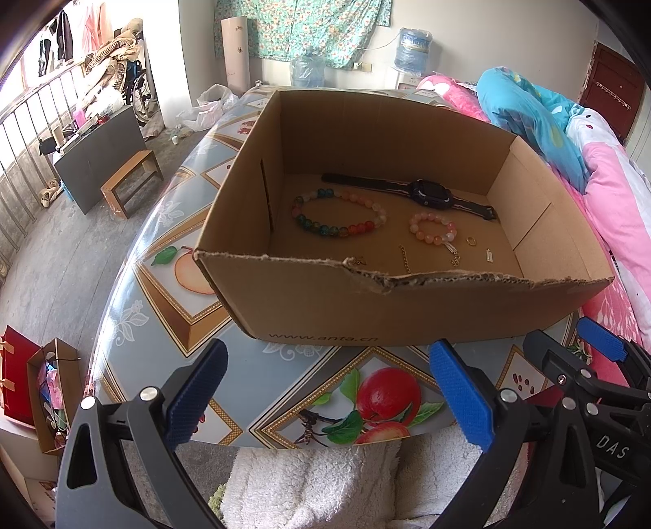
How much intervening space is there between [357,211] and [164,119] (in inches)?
73.80

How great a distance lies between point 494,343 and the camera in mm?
188

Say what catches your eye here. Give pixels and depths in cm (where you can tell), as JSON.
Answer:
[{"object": "open cardboard box", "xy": [407, 313], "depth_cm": 12.5}, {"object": "grey cabinet", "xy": [102, 163]}, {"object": "pink bead bracelet", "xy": [431, 239]}, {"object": "multicolour bead bracelet", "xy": [324, 229]}, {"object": "dark watch", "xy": [427, 191], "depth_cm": 26.6}, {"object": "gold ring", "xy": [471, 243]}]

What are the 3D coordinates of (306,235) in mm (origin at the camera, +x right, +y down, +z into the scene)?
(-18, -37, 236)

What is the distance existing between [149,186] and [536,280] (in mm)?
1434

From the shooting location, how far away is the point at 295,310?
0.412 feet

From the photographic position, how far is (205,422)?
0.14 m

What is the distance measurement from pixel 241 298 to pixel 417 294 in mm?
82

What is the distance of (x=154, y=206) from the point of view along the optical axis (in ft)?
0.86

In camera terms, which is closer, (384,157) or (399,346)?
(399,346)

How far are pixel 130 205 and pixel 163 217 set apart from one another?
1048 millimetres

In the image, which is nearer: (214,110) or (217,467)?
(217,467)

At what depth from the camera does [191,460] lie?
431 mm

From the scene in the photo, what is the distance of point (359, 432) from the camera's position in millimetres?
152

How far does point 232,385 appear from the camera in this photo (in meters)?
0.16

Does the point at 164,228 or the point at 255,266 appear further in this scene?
the point at 164,228

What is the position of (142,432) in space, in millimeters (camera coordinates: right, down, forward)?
(-51, 44, 45)

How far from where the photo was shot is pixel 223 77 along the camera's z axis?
136.5 cm
